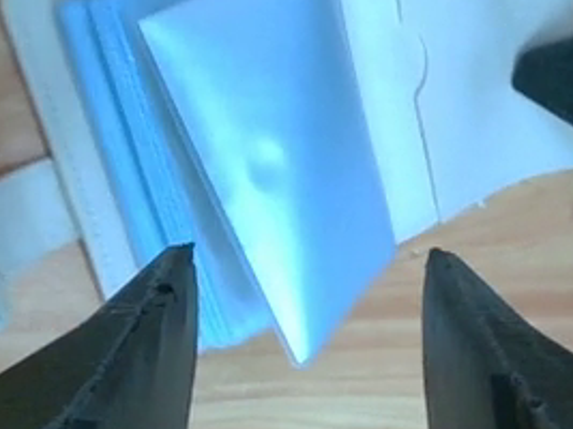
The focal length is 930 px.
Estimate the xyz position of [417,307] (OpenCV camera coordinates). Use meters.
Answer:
(0.041, 0.029, 0.289)

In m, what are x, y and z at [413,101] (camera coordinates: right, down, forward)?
(0.036, -0.032, 0.263)

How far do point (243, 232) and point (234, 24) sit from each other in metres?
0.05

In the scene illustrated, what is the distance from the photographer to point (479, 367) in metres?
0.10

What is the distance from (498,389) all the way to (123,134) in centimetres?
14.6

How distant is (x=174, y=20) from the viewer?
8.34 inches

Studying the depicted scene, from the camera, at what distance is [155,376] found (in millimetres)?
100

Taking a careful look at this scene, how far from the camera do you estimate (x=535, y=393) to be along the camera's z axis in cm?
8.9

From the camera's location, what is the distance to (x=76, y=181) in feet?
0.72

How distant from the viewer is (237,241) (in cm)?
22.0

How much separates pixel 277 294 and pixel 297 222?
1.8cm

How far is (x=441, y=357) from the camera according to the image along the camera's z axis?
121 millimetres

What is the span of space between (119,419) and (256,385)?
7.29 inches

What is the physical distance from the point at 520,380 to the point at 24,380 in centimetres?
4.8

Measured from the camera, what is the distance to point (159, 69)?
21.0cm

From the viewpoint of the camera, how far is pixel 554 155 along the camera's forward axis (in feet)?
0.98

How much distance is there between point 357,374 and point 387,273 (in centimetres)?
3.2

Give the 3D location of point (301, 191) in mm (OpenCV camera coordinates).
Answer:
(4, -6, 229)
